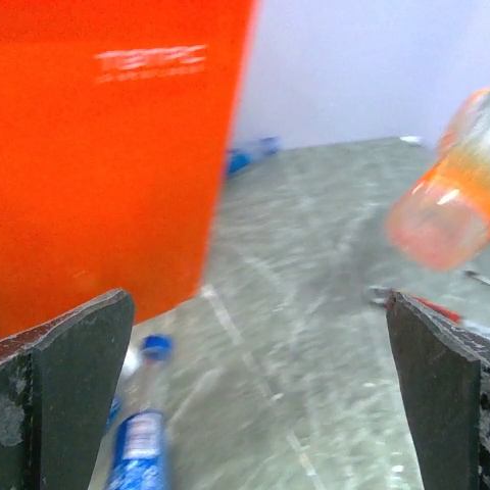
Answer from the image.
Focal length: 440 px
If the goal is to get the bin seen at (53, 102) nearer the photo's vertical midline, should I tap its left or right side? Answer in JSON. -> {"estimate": "left"}
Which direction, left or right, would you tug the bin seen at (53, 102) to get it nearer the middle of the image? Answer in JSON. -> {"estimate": "right"}
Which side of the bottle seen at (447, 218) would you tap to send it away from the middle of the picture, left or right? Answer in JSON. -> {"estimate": "left"}
